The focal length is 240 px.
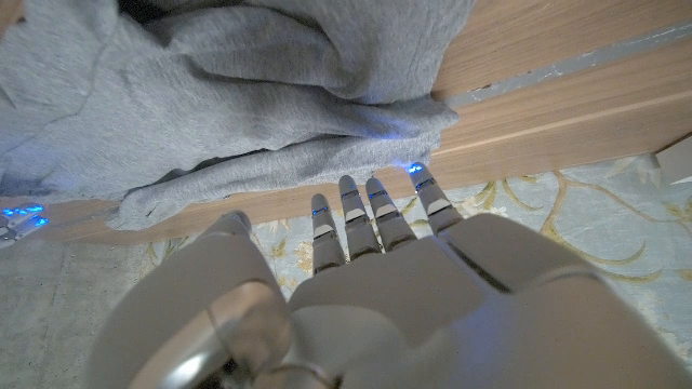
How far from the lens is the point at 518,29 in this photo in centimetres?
15.1

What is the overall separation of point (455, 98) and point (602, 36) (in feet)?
0.298

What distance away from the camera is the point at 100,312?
29.67 inches

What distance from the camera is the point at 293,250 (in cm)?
56.8

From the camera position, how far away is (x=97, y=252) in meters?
0.775

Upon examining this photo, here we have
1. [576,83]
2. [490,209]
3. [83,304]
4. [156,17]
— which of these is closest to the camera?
[156,17]

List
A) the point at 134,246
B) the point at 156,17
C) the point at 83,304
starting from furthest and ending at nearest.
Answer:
the point at 134,246, the point at 83,304, the point at 156,17

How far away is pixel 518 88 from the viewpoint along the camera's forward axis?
0.201 metres

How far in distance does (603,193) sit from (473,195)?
17.2 centimetres

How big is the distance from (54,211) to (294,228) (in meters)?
0.427

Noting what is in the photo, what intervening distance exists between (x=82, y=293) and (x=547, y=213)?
1184mm

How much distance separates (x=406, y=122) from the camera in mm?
184

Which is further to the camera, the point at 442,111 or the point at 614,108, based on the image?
the point at 614,108

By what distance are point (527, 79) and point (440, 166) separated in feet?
0.524

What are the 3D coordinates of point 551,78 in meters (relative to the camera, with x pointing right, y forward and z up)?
(0.171, 0.194, 0.091)

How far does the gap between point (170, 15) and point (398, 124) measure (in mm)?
147

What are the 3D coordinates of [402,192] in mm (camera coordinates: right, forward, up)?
(119, 458, 14)

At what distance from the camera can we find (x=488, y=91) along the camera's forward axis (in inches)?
7.98

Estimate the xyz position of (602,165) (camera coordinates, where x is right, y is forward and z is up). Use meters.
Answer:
(0.403, 0.369, 0.049)

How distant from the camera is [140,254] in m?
0.842

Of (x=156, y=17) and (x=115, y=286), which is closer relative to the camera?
(x=156, y=17)

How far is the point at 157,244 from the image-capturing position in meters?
0.812

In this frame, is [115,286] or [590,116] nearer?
[590,116]
